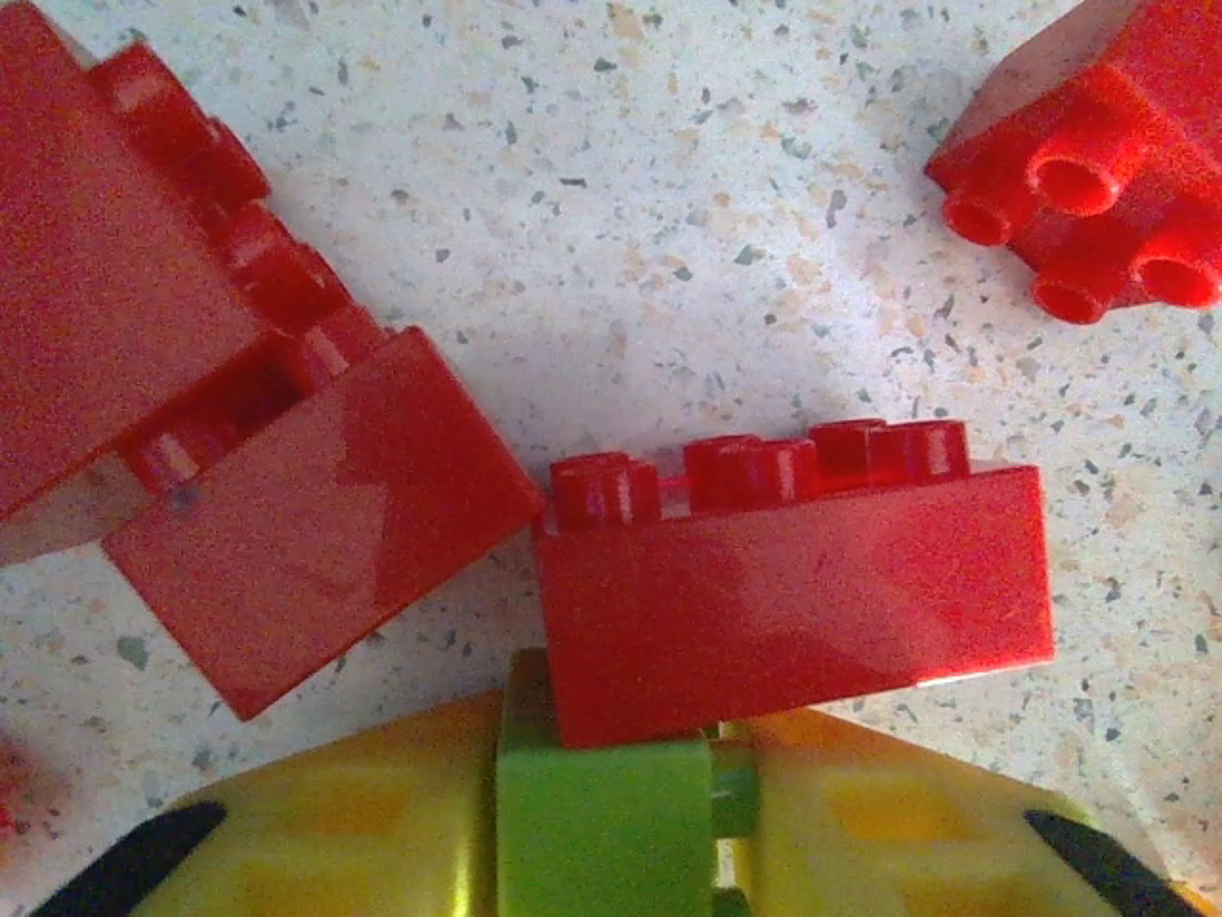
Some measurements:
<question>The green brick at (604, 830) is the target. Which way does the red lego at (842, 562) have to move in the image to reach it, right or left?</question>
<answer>left</answer>
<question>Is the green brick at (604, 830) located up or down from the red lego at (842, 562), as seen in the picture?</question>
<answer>down</answer>
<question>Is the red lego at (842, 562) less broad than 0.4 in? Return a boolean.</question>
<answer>False</answer>
